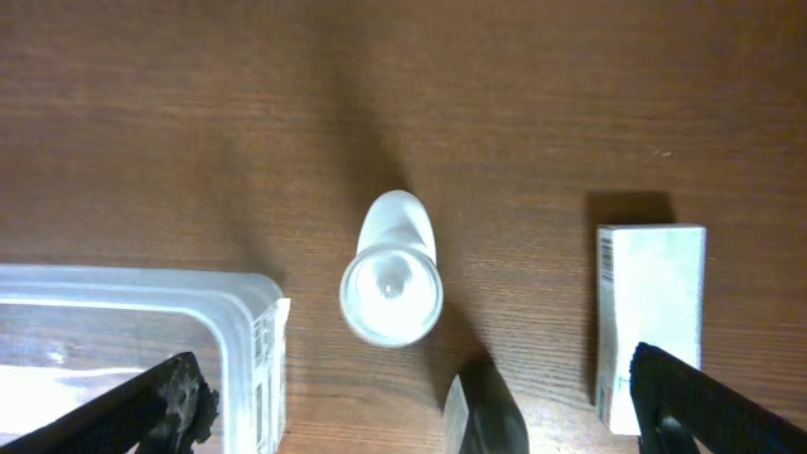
### how far left-right is the container near (96, 322) relative to the hand
20.0 centimeters to the left

### how far till the fingertips are even with the dark bottle near (486, 428)
6.6 centimeters

### The dark bottle near (486, 428) sits on which side of the fingers, left or right?
right

### How much reach is still needed along the approach axis to get level with the container near (96, 322)?
14.2 centimeters

